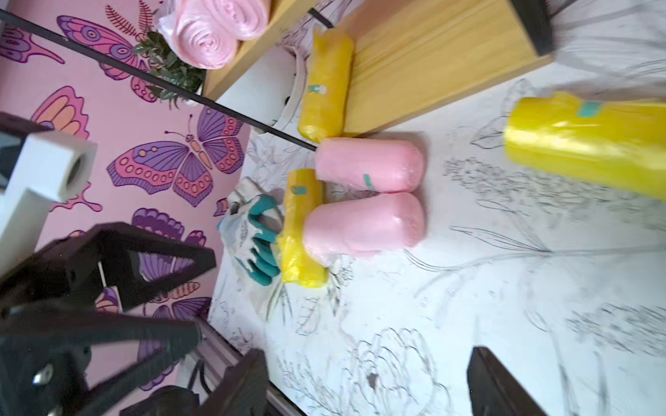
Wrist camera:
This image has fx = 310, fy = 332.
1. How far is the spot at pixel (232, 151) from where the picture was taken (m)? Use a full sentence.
The spot at pixel (232, 151) lies at roughly 0.732 m from the camera.
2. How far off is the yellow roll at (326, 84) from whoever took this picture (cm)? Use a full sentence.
The camera sees the yellow roll at (326, 84) at a depth of 39.0 cm.
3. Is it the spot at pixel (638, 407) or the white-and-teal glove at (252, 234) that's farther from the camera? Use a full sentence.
Given the spot at pixel (638, 407) and the white-and-teal glove at (252, 234), the farther one from the lens is the white-and-teal glove at (252, 234).
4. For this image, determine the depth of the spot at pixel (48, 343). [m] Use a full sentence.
Seen from the camera, the spot at pixel (48, 343) lies at a depth of 0.155 m.
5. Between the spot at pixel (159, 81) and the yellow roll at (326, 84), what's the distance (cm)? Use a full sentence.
The direct distance between the spot at pixel (159, 81) and the yellow roll at (326, 84) works out to 17.9 cm.
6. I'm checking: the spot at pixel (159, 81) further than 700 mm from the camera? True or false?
False
